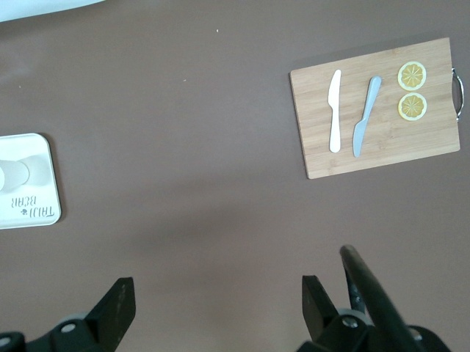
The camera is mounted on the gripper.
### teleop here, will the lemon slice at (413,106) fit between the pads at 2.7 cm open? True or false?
False

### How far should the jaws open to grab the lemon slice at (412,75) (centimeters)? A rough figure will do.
6

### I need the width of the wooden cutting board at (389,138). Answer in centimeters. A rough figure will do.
33

